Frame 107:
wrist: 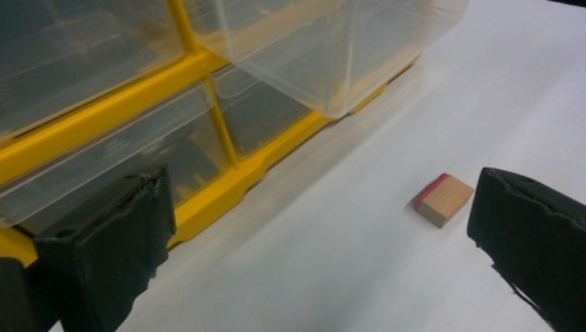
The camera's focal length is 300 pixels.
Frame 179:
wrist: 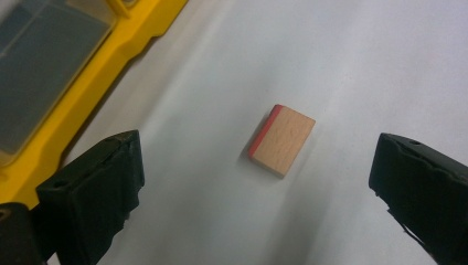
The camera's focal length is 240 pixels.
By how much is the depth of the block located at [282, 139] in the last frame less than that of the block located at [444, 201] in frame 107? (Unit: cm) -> 8.1
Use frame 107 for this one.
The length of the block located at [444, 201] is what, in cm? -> 3.8
